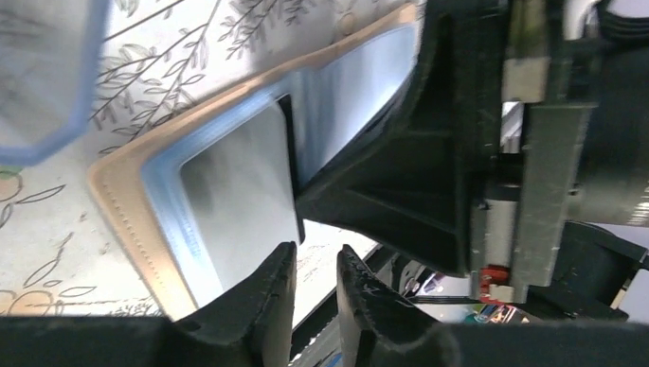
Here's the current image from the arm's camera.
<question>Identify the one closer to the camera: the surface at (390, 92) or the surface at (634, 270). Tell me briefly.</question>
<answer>The surface at (390, 92), by the look of it.</answer>
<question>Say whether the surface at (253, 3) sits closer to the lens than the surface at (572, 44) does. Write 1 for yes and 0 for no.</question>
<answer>0</answer>
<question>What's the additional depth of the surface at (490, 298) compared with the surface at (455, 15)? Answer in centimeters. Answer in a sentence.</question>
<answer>That's about 4.1 cm.</answer>
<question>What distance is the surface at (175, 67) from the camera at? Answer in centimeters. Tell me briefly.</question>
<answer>Around 12.2 cm.</answer>
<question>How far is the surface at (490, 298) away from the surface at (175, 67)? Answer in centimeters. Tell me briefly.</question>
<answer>Somewhere around 12.3 cm.</answer>
